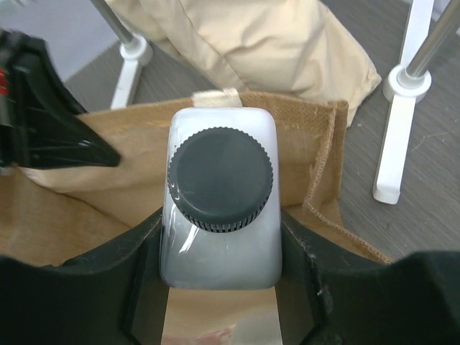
Q1. Not the length, the width: how wide is the bottle in millimetres? A rough figure will do.
A1. 44

Q2. How long is the bottle, as best you can tell in millimetres? A rough figure will do.
A2. 71

Q3. How distant is the black cap at (220, 179) from the bottle at (220, 248) in millimetres? A rough figure will do.
A3. 27

